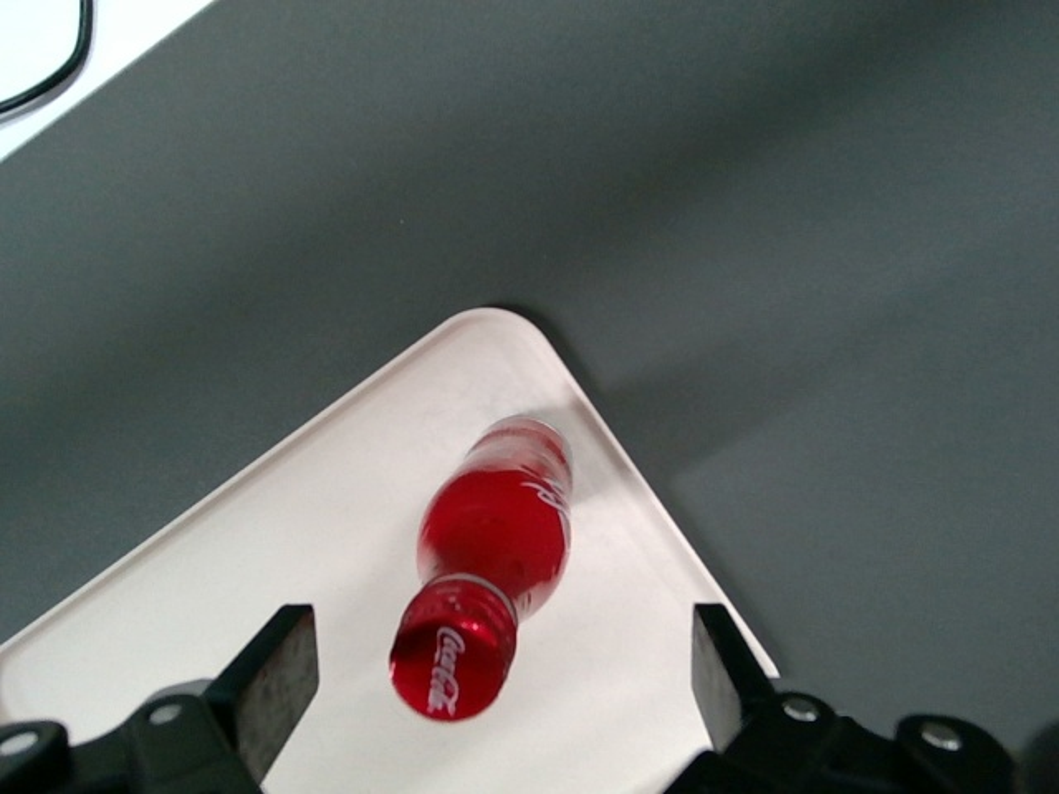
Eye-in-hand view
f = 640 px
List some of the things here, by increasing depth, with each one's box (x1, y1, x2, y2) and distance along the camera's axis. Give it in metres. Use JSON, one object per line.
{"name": "red coca-cola bottle", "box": [391, 417, 573, 721], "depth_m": 0.182}
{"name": "white plastic tray", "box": [0, 309, 728, 794], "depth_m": 0.329}

